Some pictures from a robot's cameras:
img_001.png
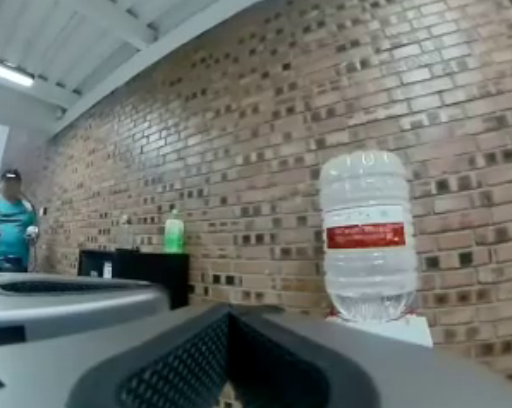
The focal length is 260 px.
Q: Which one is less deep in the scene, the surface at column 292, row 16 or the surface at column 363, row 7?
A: the surface at column 363, row 7
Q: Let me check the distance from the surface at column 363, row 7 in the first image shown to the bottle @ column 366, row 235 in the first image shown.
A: 41.0 inches
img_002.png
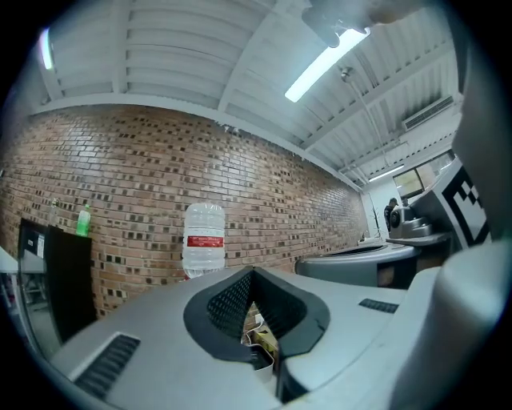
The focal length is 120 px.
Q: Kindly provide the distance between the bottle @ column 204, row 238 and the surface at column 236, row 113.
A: 70.1 inches
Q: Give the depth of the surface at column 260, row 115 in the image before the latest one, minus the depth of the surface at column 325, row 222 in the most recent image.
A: -23.7 inches
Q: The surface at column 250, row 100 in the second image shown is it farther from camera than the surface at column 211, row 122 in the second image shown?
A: yes
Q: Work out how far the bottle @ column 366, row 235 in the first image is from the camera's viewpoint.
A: 23.4 inches
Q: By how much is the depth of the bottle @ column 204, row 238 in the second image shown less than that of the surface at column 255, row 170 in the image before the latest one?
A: 22.5 inches
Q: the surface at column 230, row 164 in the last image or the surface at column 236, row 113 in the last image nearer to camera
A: the surface at column 230, row 164 in the last image
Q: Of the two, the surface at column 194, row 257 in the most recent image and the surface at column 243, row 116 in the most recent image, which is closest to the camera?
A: the surface at column 194, row 257 in the most recent image
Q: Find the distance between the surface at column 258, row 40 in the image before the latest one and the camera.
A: 48.2 inches
